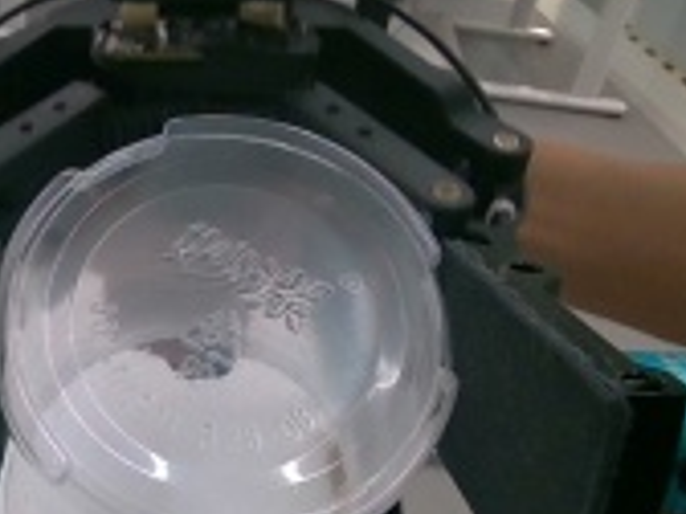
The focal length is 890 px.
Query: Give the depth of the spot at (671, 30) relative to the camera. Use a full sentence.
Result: From the lens, the spot at (671, 30) is about 161.6 in away.
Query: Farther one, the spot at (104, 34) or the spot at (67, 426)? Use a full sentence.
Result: Comparing the spot at (67, 426) and the spot at (104, 34), the more distant object is the spot at (104, 34).
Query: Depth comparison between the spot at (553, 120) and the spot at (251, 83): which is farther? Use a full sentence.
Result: For the spot at (553, 120) versus the spot at (251, 83), the deeper object is the spot at (553, 120).
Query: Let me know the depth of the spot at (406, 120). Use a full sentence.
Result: The scene depth at the spot at (406, 120) is 7.8 in.
